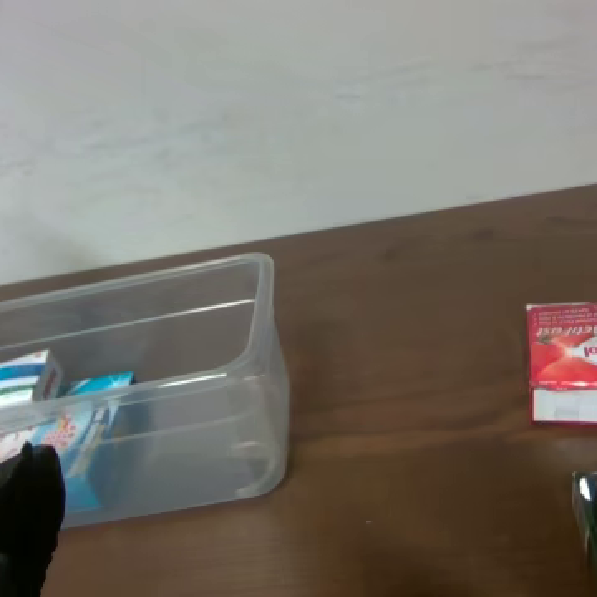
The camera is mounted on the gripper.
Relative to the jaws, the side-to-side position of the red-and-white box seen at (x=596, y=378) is 146 mm to the right.
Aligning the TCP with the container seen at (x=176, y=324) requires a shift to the left.
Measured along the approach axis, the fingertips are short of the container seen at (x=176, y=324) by 260 mm.
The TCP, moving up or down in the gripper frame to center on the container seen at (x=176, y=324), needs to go 102 mm down.
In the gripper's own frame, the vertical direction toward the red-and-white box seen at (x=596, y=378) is down.
